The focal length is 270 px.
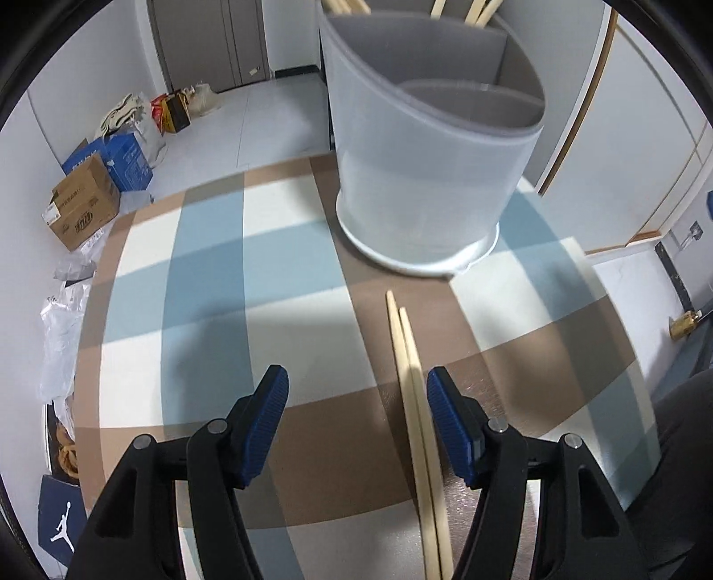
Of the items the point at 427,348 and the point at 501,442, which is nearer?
the point at 501,442

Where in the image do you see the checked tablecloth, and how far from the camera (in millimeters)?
(200, 268), 174 millimeters

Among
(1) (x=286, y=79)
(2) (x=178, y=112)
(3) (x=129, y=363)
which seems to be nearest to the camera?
(3) (x=129, y=363)

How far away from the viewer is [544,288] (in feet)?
0.546

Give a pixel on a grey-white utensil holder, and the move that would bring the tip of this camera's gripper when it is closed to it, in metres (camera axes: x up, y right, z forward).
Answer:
(423, 156), offset (0.092, 0.027, -0.037)

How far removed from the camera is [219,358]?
143 mm

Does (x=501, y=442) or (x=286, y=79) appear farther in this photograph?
(x=286, y=79)

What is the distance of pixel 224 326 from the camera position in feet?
0.501

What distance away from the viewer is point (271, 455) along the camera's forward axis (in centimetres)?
11.8

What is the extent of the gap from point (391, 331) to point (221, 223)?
0.157 m

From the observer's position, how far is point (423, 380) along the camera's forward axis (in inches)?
5.47

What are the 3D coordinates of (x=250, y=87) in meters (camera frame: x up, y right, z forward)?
(1.674, -0.814, 1.509)

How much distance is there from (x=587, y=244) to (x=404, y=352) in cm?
75.7

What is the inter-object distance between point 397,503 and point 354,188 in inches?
6.33

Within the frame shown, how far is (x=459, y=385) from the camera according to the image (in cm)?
13.7

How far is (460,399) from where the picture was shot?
0.087m

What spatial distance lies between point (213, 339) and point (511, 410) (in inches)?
7.03

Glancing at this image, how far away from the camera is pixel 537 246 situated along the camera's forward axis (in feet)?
0.610

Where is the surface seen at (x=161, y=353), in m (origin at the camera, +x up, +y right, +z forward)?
(-0.031, -0.124, 0.141)
